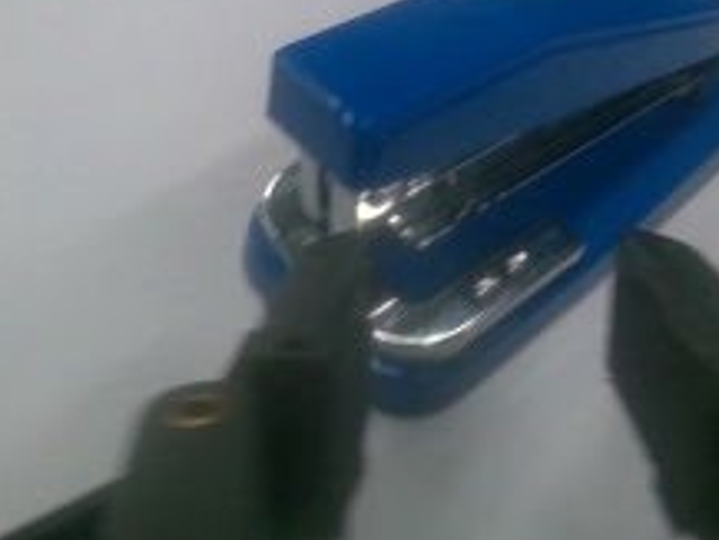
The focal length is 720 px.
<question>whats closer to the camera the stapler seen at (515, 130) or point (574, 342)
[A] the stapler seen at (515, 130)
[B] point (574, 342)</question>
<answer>A</answer>
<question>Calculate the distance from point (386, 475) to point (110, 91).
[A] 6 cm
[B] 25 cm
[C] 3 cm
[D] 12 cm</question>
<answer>D</answer>
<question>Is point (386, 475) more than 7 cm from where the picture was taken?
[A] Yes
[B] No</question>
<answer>A</answer>
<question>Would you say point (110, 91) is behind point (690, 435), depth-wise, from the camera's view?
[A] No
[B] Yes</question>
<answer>B</answer>
